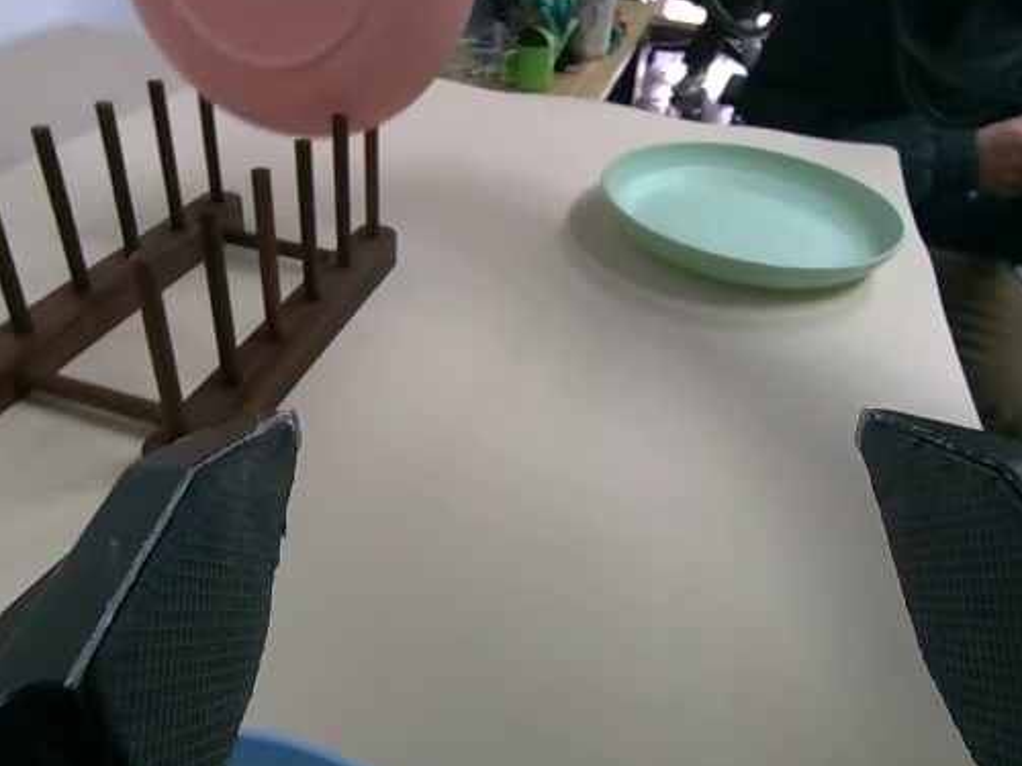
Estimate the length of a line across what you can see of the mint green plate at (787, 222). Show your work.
Physical size ≈ 18.6 cm
Endpoints: (605, 189), (901, 244)
Size in the image = sqrt((901 - 605)^2 + (244 - 189)^2) = 301 px
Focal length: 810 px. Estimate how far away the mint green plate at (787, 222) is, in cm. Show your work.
Depth = focal length * physical size / size in the image = 810 * 18.6 / 301 = 50.1 cm
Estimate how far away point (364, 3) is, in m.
0.350
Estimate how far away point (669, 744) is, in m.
0.233
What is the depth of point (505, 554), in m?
0.288
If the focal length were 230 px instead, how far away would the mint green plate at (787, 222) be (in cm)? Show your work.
Depth = focal length * physical size / size in the image = 230 * 18.6 / 301 = 14.2 cm
